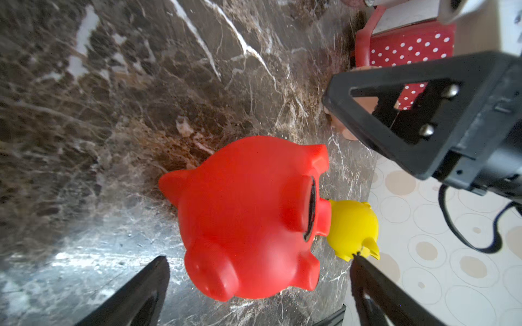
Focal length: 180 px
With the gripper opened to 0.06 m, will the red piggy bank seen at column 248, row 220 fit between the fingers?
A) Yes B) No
B
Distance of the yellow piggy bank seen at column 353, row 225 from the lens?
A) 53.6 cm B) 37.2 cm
B
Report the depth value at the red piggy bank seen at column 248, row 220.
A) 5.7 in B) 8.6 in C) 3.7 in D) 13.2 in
C
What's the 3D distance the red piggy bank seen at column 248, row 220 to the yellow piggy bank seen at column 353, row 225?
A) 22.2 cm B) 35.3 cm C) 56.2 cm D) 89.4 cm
B
